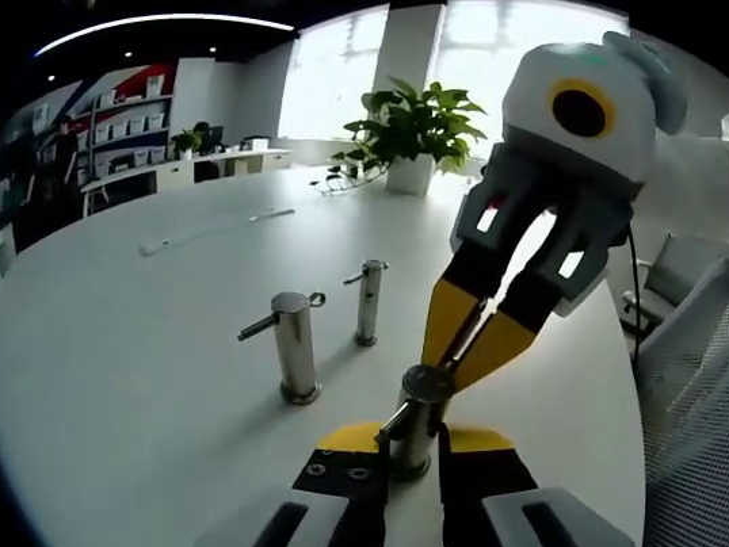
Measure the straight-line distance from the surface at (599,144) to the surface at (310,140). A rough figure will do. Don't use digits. Three hundred eighty-five centimetres
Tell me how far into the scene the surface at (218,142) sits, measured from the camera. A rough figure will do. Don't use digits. Three hundred seven centimetres
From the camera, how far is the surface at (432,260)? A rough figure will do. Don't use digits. Thirty-seven centimetres
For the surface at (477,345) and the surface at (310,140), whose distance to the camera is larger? The surface at (310,140)
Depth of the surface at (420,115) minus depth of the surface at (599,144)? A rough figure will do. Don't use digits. Sixty-four centimetres
